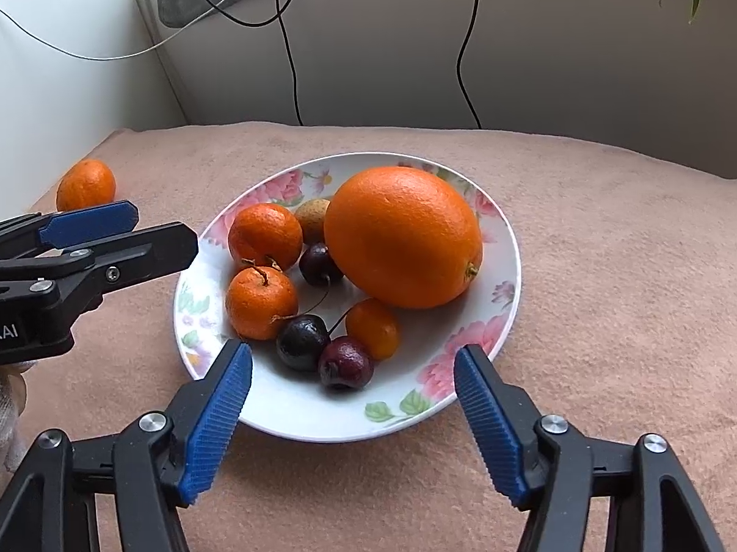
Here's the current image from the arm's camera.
Question: Which vertical direction in the frame gets the large orange at 402,234 over to the flowered plate at 409,388?
Answer: Down

Question: Would the large orange at 402,234 be narrow enough for fingers opened to 14 cm? Reply YES or NO.
Answer: YES

